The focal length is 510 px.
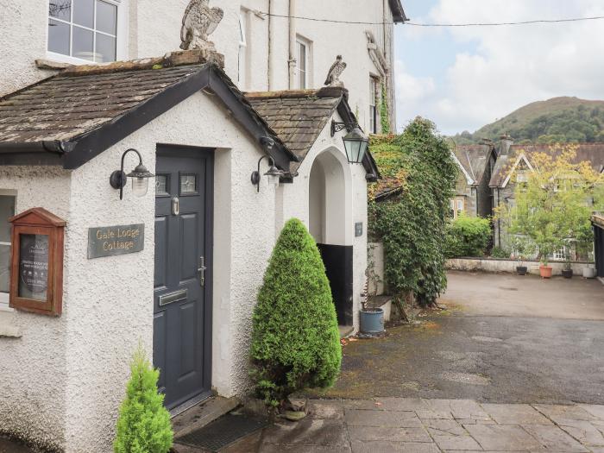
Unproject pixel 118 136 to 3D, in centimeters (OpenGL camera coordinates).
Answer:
(-150, 73, -413)

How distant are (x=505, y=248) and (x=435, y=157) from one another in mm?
21381

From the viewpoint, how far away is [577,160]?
124 ft

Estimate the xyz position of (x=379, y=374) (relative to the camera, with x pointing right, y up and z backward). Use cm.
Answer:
(115, -221, -754)

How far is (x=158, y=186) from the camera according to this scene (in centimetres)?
510

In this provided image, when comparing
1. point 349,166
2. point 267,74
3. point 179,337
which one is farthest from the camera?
point 267,74

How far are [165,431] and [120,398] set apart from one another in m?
0.72

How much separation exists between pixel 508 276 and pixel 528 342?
1436 cm

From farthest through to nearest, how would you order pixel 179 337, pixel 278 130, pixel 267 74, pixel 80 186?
pixel 267 74 → pixel 278 130 → pixel 179 337 → pixel 80 186

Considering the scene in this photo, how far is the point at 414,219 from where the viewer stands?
12164 mm

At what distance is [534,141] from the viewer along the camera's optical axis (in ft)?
218

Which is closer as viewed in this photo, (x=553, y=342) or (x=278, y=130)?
(x=278, y=130)

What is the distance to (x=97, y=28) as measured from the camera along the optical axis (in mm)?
6520

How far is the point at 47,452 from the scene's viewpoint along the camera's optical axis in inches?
153

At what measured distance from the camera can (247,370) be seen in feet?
19.5

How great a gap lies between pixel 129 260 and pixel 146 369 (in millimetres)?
1046

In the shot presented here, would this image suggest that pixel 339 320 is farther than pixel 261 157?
Yes

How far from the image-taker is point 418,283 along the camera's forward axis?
1314cm

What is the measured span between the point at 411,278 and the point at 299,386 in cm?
709

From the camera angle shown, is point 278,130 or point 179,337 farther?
point 278,130

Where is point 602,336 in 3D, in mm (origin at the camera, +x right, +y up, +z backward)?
(6514, -2374, -10953)

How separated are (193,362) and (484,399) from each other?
149 inches

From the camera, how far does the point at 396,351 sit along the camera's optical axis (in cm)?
893
